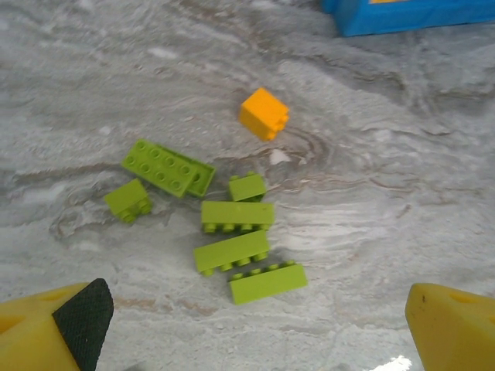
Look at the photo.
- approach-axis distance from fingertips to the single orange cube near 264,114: 23.6 cm
